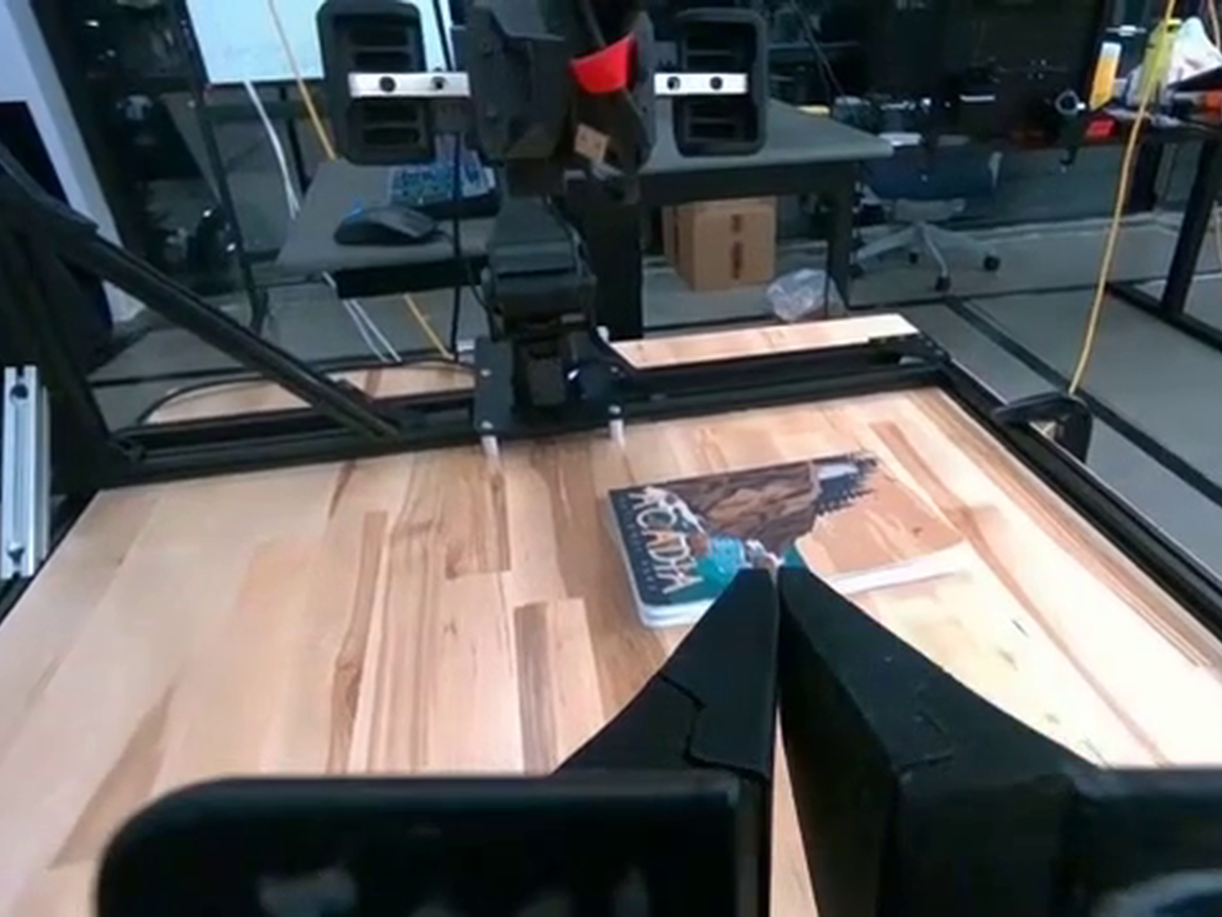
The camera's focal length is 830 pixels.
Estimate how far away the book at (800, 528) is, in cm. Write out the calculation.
Actual size ~ 22.2 cm
Edge pixels: (624, 561), (927, 506)
Size in pixels = sqrt((927 - 624)**2 + (561 - 506)**2) = 308 px
Distance = focal length * actual size / size in pixels = 830 * 22.2 / 308 = 59.8 cm
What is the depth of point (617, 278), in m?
1.059
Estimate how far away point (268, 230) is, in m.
3.107
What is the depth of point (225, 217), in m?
3.020
